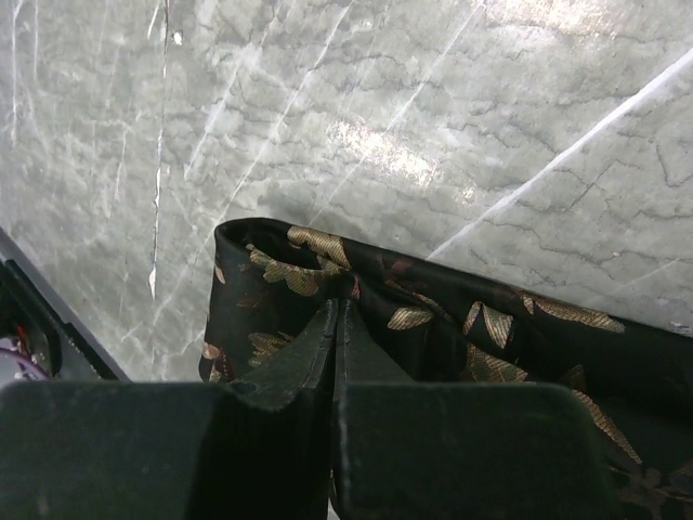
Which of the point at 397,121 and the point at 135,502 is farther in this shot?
the point at 397,121

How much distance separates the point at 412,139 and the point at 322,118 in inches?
1.39

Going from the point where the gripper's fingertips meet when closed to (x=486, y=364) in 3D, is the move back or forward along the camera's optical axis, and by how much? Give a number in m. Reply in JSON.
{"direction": "back", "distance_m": 0.033}

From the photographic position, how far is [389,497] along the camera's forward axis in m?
0.03

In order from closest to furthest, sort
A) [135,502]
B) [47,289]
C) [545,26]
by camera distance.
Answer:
[135,502]
[545,26]
[47,289]

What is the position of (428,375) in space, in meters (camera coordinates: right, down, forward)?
(0.023, 0.036, 0.130)

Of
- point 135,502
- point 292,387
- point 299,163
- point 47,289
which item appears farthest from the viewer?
point 47,289

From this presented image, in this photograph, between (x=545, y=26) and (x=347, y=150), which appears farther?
(x=347, y=150)

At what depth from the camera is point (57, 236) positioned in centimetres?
33.1

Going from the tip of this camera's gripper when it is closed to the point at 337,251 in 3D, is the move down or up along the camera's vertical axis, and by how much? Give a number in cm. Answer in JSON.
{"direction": "up", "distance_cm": 2.1}

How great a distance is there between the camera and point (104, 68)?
220 millimetres

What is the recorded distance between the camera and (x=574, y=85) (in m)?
0.10

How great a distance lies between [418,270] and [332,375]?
0.183ft

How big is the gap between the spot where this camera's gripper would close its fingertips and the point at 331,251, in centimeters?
2.1

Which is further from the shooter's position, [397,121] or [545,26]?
[397,121]

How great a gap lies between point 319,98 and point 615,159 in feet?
0.30

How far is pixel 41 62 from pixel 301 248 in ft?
0.77

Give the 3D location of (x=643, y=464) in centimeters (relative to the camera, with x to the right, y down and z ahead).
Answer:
(6.8, 4.8, 9.9)

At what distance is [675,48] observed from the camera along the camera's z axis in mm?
86

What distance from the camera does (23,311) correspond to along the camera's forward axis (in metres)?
0.42

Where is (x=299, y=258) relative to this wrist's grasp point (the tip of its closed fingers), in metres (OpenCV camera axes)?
(-0.015, -0.018, 0.008)

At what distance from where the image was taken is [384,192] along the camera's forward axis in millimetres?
138

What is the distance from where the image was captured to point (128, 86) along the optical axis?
21.1 centimetres

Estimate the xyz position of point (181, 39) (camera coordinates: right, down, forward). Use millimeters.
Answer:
(-73, -92, 177)

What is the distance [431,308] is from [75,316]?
14.02 inches

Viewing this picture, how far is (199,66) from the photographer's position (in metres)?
0.17
